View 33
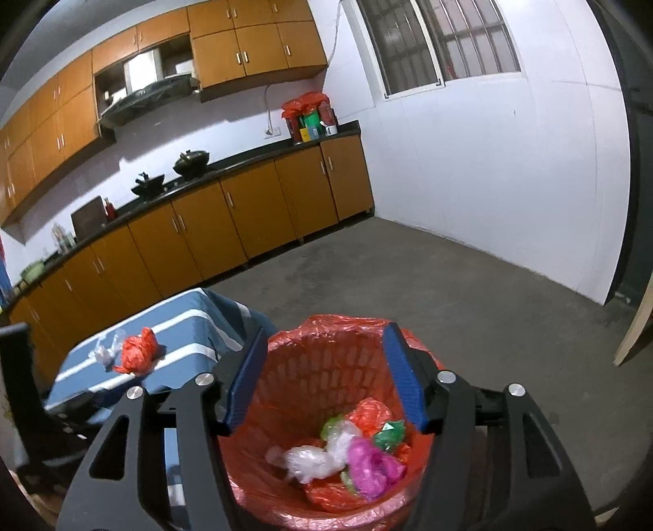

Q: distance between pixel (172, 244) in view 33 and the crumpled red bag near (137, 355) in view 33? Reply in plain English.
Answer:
The distance from pixel (172, 244) in view 33 to the crumpled red bag near (137, 355) in view 33 is 1.464 m.
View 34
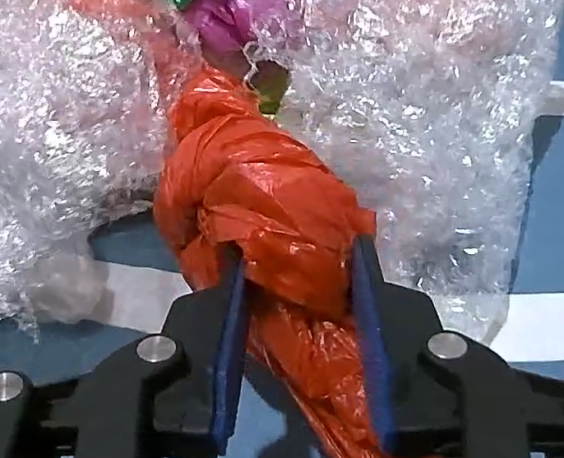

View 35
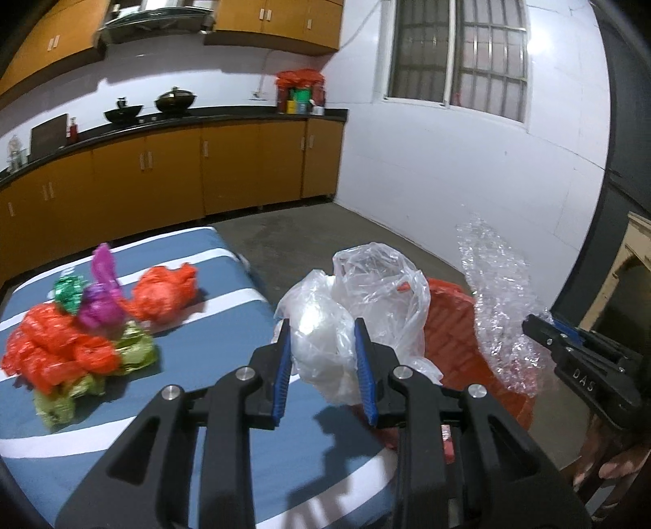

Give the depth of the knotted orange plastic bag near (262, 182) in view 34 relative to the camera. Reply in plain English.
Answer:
Along the camera's viewing axis, the knotted orange plastic bag near (262, 182) in view 34 is 0.109 m out.
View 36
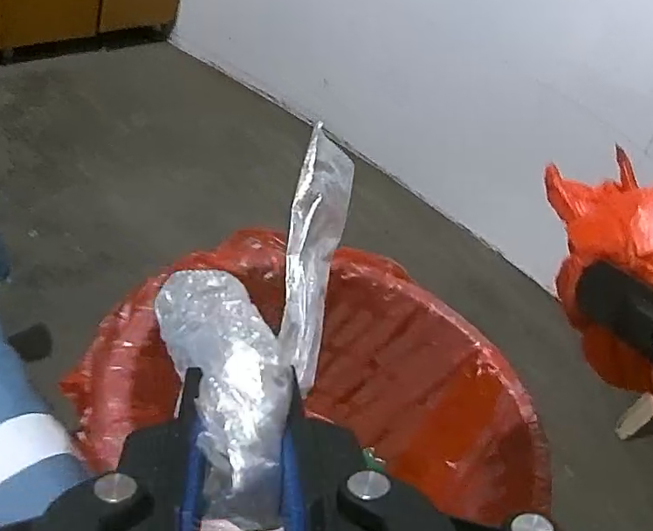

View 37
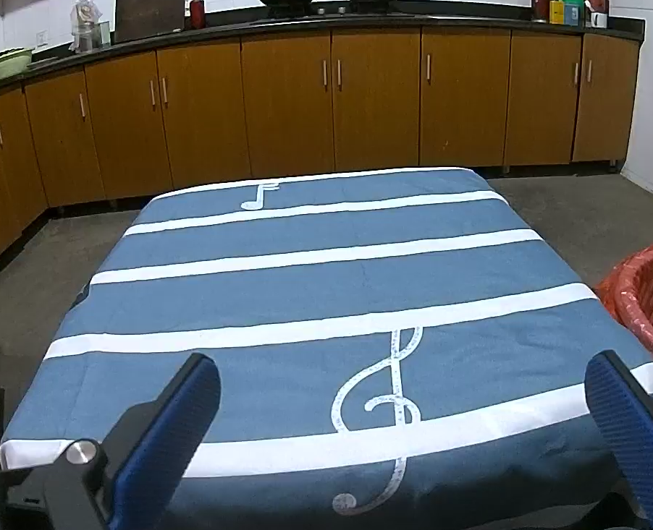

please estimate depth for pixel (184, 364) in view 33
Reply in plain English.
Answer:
Pixel (184, 364) in view 33 appears at a camera distance of 0.345 m.
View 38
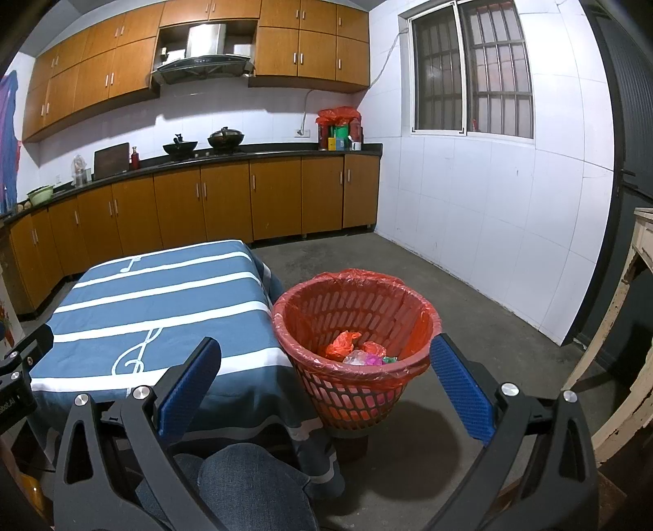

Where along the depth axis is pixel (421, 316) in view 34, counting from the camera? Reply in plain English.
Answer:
Pixel (421, 316) in view 34 is at a depth of 0.090 m.
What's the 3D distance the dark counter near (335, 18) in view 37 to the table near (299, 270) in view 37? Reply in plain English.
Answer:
The distance from the dark counter near (335, 18) in view 37 to the table near (299, 270) in view 37 is 1.553 m.
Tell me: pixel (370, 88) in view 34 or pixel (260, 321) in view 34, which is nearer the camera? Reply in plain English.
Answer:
Comparing pixel (370, 88) in view 34 with pixel (260, 321) in view 34, the nearer to the camera is pixel (260, 321) in view 34.
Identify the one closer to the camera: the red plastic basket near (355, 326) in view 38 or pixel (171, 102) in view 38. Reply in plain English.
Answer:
Weighing the red plastic basket near (355, 326) in view 38 against pixel (171, 102) in view 38 for camera distance, the nearer is the red plastic basket near (355, 326) in view 38.
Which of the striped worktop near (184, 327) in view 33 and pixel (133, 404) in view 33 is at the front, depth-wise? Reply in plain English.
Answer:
Between the striped worktop near (184, 327) in view 33 and pixel (133, 404) in view 33, the one closer to the camera is pixel (133, 404) in view 33.
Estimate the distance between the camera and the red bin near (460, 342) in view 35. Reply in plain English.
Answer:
The red bin near (460, 342) in view 35 lies at roughly 0.367 m from the camera.
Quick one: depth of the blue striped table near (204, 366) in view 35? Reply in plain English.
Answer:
The depth of the blue striped table near (204, 366) in view 35 is 0.217 m.
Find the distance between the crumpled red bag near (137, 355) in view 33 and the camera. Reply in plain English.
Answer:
The crumpled red bag near (137, 355) in view 33 is at a depth of 0.324 m.
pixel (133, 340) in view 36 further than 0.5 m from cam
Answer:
No.
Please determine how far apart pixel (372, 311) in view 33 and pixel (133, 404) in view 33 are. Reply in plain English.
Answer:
As the crow flies, pixel (372, 311) in view 33 to pixel (133, 404) in view 33 is 1.114 m.
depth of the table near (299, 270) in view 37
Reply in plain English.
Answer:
The camera is separated from the table near (299, 270) in view 37 by 0.478 m.
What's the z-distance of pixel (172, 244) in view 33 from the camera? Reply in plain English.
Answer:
The scene depth at pixel (172, 244) in view 33 is 1.536 m.
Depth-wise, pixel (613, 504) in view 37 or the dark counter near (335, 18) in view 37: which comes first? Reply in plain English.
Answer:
In the comparison between pixel (613, 504) in view 37 and the dark counter near (335, 18) in view 37, the closer to the camera is pixel (613, 504) in view 37.
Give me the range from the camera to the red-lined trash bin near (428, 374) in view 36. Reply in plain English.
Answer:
The estimated depth of the red-lined trash bin near (428, 374) in view 36 from the camera is 0.415 m.
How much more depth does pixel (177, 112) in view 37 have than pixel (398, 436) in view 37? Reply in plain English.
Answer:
The offset in depth of pixel (177, 112) in view 37 relative to pixel (398, 436) in view 37 is 1.493 m.
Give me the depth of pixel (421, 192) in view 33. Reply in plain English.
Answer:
The distance between the camera and pixel (421, 192) in view 33 comes out to 1.575 m.
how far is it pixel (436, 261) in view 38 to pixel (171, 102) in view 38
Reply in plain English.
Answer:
Pixel (171, 102) in view 38 lies at a distance from pixel (436, 261) in view 38 of about 2.700 m.
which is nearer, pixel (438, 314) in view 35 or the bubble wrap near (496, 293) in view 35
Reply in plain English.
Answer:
From the camera's viewpoint, the closer of pixel (438, 314) in view 35 and the bubble wrap near (496, 293) in view 35 is the bubble wrap near (496, 293) in view 35.
